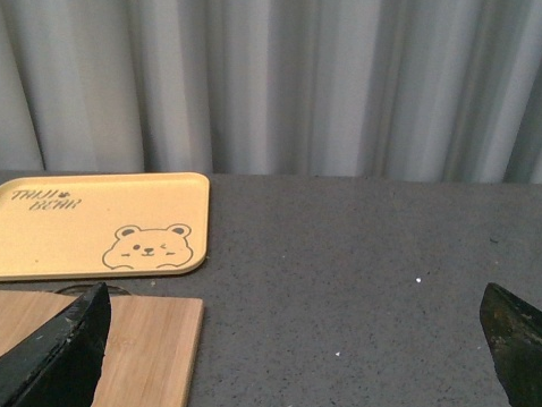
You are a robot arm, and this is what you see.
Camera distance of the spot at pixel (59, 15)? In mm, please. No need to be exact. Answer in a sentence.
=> It's about 581 millimetres away.
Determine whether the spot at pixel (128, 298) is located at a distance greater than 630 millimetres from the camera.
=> No.
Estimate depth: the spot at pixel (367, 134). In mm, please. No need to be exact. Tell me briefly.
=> About 695 millimetres.
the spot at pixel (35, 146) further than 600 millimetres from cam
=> Yes.
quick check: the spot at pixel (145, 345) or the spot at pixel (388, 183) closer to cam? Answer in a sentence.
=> The nearer one is the spot at pixel (145, 345).
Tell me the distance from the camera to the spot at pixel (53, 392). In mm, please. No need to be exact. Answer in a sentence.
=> Its depth is about 75 millimetres.
